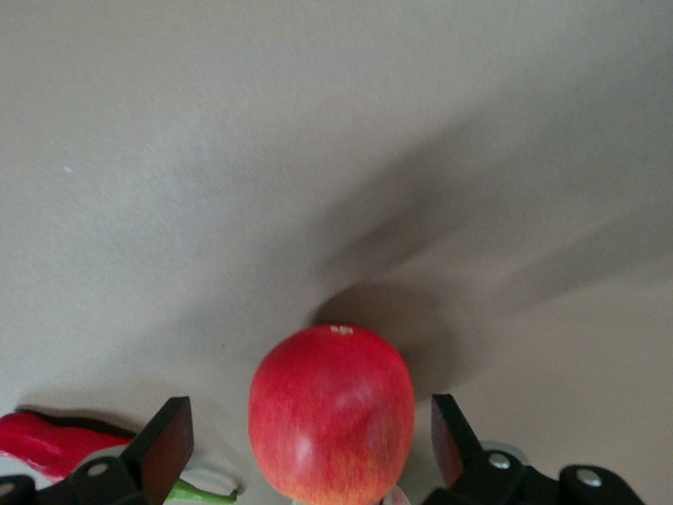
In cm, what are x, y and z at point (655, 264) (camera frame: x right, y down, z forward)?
(13.6, 0.4, 17.3)

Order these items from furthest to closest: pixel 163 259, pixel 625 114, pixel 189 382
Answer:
pixel 189 382
pixel 163 259
pixel 625 114

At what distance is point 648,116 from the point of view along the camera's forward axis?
150 millimetres

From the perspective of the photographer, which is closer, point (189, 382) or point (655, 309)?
point (655, 309)

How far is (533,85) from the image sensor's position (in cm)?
15.1

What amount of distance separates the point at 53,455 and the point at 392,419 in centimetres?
24.2

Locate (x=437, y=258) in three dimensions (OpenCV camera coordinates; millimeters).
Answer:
(46, 2, 188)

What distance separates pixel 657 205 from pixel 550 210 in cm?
4.0

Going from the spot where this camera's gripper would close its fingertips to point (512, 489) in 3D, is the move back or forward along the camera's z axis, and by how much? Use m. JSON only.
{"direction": "back", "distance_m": 0.070}

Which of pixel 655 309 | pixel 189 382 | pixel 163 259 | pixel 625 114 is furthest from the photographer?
pixel 189 382

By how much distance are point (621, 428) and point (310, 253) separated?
0.189 meters

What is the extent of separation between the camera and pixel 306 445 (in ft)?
0.501

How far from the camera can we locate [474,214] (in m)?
0.177

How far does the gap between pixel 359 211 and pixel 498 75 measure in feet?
0.254

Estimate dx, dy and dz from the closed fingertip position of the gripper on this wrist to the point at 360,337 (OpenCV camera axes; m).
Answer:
(0.020, -0.024, 0.013)

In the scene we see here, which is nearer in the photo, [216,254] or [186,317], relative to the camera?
[216,254]

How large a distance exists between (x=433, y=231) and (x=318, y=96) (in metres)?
0.077

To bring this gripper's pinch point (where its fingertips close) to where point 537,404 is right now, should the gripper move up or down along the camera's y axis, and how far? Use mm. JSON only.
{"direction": "down", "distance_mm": 20}

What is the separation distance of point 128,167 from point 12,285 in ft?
0.390

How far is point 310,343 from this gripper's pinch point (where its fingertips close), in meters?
0.023

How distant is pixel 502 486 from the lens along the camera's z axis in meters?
0.094

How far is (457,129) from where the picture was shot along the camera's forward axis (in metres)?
0.163

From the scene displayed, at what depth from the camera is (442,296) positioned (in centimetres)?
19.7

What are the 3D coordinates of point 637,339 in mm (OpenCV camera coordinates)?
(140, 40, 189)

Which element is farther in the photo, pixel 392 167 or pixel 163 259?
pixel 163 259

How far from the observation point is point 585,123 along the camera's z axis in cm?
15.4

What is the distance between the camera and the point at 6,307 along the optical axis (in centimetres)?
24.6
